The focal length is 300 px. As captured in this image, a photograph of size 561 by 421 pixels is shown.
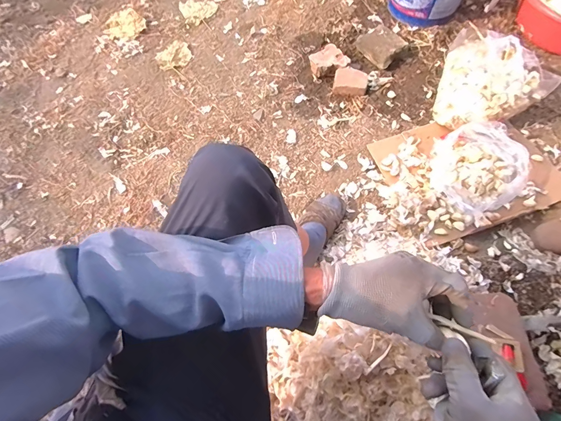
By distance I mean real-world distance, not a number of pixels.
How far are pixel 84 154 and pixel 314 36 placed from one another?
988mm

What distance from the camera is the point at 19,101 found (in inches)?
45.78

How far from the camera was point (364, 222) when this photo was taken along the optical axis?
0.87 metres

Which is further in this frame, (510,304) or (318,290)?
(510,304)

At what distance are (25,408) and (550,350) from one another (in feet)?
3.30

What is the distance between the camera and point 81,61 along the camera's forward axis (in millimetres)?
1285

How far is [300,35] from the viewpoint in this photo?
1.26 metres

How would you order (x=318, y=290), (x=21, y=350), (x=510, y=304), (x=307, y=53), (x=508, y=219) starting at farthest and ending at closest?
(x=307, y=53)
(x=508, y=219)
(x=510, y=304)
(x=318, y=290)
(x=21, y=350)

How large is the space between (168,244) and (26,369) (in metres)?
0.14

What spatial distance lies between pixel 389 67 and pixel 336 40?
245 millimetres

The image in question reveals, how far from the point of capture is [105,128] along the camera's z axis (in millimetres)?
1105

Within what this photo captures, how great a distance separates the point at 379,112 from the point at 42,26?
5.198ft

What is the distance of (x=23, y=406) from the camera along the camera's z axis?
0.694 feet

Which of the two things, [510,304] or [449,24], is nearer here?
[510,304]

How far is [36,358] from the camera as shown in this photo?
223mm

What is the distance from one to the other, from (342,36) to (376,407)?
4.175 ft

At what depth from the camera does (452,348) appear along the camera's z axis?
0.29 meters

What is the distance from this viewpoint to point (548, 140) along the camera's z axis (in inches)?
39.49

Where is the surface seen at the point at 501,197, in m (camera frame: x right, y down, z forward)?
(0.621, -0.037, 0.856)

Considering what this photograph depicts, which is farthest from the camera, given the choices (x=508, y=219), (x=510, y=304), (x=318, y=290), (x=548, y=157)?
(x=548, y=157)

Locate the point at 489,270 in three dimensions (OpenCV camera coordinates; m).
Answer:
(0.556, 0.159, 0.813)

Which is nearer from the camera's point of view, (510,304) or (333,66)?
(510,304)

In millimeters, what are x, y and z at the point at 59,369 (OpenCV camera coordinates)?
(-172, 124, 236)
